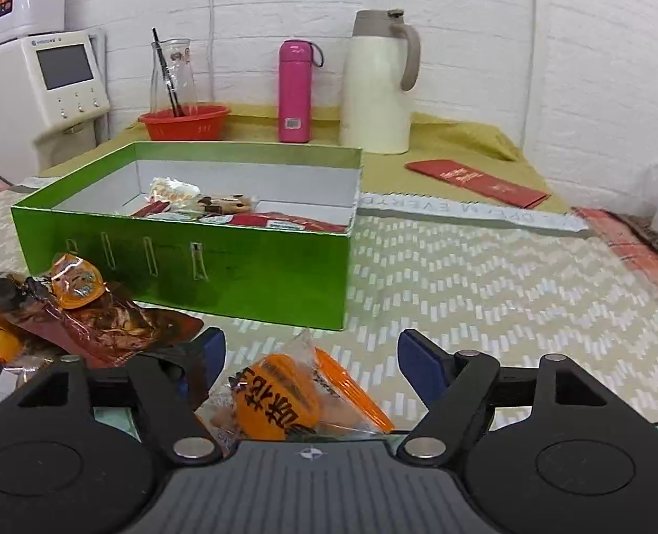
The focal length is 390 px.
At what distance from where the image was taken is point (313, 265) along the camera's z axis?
229mm

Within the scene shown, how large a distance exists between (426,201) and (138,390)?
426 millimetres

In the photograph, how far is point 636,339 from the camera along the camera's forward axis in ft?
0.772

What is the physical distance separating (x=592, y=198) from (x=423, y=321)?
75.1 centimetres

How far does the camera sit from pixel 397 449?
0.057 metres

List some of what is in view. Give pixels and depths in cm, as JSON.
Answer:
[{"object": "small orange sachet", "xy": [76, 285], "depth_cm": 21.4}, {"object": "red bowl", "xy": [184, 121], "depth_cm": 62.6}, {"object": "cream jug", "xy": [377, 84], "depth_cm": 61.2}, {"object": "orange-labelled snack packet", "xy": [295, 393], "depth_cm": 15.4}, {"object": "green box", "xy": [258, 264], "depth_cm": 23.3}, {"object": "pink flask", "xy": [295, 92], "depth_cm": 67.7}]

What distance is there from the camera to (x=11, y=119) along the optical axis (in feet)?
1.953

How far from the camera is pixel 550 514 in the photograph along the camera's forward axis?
0.124ft

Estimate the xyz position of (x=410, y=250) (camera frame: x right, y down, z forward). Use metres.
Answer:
(0.073, -0.014, 0.351)

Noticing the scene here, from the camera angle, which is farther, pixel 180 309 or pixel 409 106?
pixel 409 106

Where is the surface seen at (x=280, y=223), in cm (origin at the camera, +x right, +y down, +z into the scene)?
(-3.8, -3.4, 30.8)

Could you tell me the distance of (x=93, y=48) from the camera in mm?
715

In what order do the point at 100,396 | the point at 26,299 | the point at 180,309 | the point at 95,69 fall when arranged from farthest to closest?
the point at 95,69 → the point at 180,309 → the point at 26,299 → the point at 100,396

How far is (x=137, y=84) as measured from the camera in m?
0.770

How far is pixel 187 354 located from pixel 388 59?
2.055 ft

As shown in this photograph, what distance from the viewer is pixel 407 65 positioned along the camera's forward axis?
562 millimetres

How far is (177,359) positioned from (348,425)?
85 mm

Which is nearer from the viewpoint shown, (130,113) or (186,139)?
(186,139)
